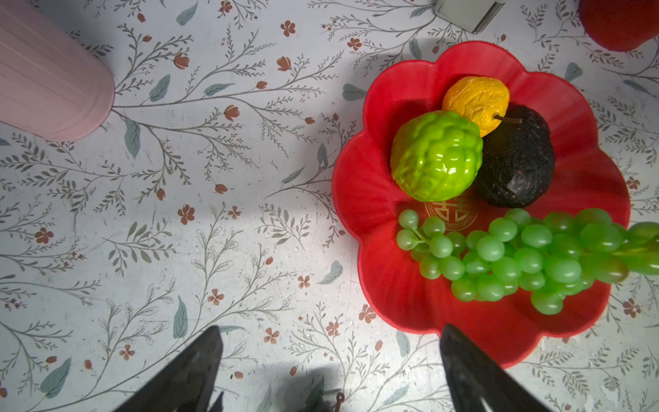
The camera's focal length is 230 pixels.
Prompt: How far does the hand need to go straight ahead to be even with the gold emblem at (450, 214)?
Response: 5.8 inches

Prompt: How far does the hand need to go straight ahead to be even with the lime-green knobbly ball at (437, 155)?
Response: 4.3 inches

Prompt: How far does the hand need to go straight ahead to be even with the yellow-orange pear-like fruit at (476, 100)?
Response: 5.7 inches

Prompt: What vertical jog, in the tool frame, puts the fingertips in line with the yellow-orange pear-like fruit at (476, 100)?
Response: 2.9 inches up

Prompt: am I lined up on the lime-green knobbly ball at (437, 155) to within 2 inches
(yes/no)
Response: no

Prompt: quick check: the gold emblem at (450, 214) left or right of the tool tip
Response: right

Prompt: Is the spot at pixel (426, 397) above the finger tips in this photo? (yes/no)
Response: no

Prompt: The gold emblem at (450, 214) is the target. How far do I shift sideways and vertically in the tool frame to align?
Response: 5.0 inches right, 1.0 inches down

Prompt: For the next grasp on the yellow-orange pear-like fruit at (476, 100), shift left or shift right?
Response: right

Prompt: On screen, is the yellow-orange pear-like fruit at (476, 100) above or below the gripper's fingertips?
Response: above

